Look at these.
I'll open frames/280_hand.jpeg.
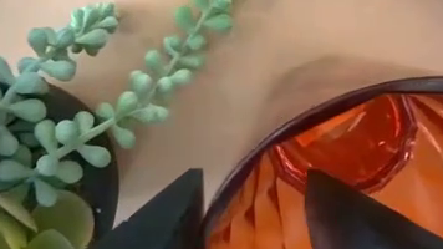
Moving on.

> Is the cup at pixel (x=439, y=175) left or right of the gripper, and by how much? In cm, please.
Looks like 7.8 cm right.
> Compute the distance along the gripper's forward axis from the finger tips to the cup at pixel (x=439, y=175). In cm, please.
That'd be 4.8 cm.
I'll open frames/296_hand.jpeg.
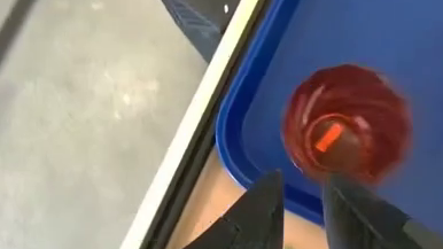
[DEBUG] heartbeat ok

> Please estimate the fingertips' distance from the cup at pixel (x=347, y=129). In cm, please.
Around 16.2 cm, I'd say.
